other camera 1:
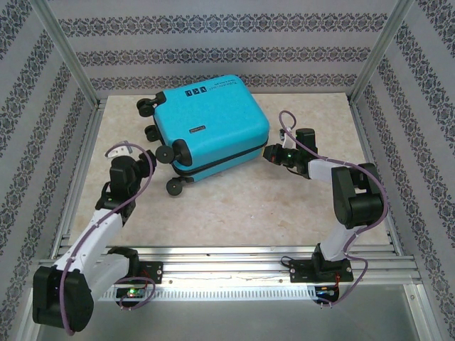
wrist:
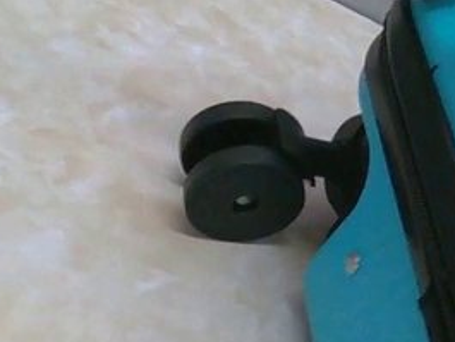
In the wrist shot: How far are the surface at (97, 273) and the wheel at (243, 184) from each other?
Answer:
0.076m.
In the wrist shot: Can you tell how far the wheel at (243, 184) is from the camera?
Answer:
0.305m.
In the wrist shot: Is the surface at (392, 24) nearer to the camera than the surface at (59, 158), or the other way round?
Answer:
The surface at (392, 24).
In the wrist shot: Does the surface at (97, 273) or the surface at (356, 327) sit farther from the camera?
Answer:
The surface at (97, 273).
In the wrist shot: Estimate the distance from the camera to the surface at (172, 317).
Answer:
0.298m.
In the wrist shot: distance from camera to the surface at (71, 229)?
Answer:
0.314m.
